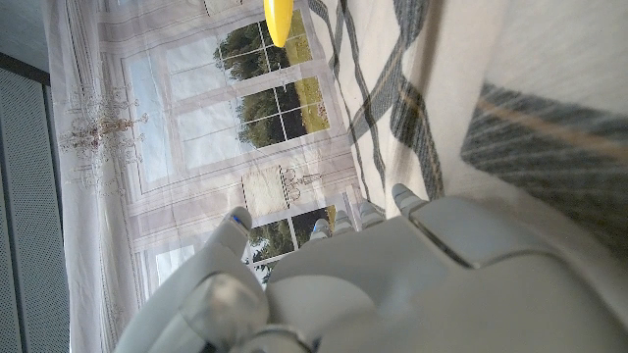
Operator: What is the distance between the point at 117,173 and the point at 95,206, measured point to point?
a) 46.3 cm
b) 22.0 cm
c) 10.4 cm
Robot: c
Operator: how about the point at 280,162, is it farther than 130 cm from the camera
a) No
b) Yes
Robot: a
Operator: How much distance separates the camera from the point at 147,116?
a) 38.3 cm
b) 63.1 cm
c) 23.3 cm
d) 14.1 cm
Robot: b
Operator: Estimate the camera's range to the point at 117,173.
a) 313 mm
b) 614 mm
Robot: b
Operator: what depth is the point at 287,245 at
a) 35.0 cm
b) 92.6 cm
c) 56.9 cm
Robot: c
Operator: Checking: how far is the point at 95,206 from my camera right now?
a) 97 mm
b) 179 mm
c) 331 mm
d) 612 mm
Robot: d
